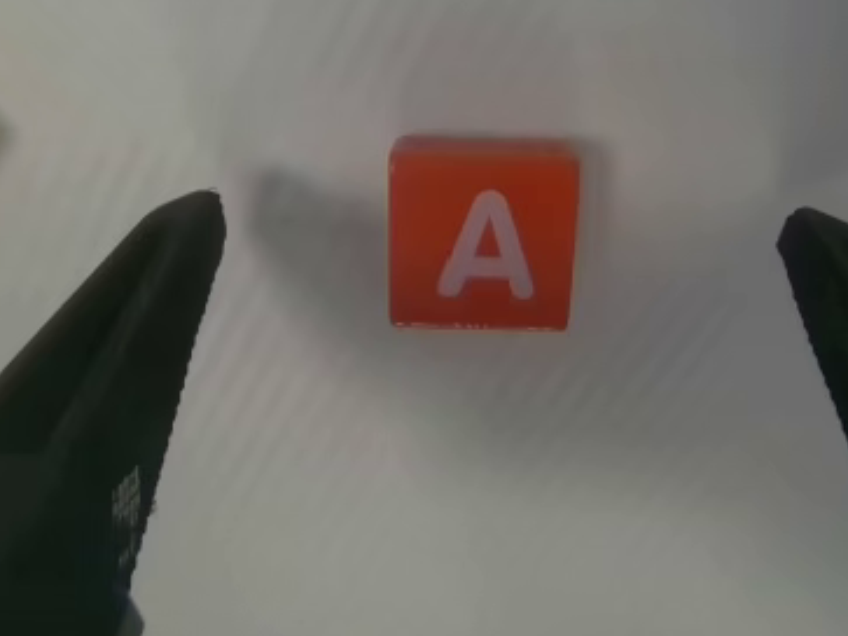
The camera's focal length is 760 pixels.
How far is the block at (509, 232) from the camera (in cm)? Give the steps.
True size ~ 3.0 cm
Endpoints: (388, 232), (575, 232)
Size in the image = 575 - 388 = 187 px
Distance from the camera = focal length * true size / size in the image = 760 * 3.0 / 187 = 12.2 cm
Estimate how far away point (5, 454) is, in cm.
7.6
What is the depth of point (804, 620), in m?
0.166
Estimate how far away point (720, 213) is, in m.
0.136
